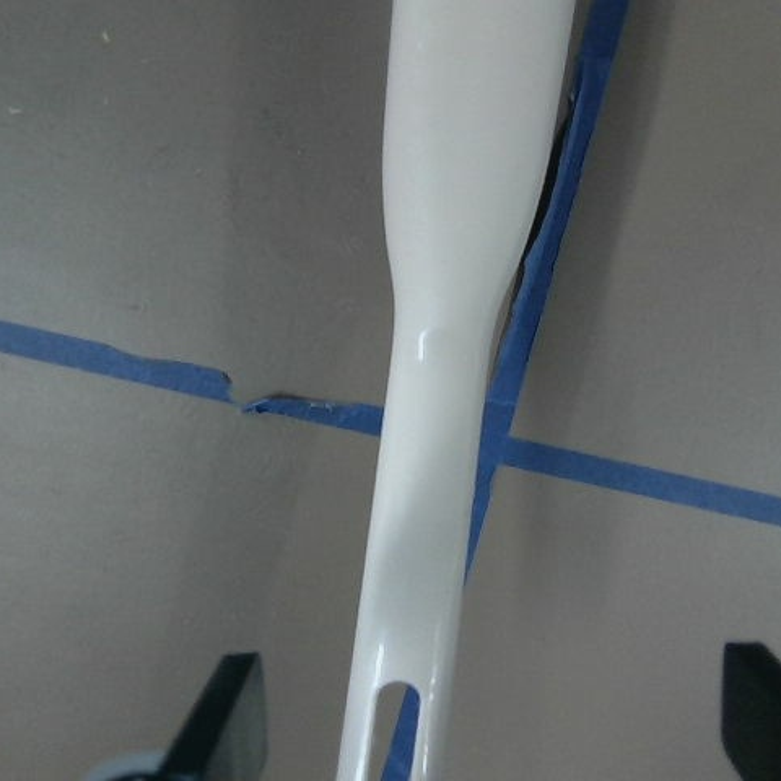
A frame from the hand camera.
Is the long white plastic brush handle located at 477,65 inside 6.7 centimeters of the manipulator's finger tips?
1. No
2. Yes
1. No
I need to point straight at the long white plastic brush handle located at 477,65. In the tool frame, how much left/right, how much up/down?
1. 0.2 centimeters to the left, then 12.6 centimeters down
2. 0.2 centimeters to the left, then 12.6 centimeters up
2. 0.2 centimeters to the left, then 12.6 centimeters up
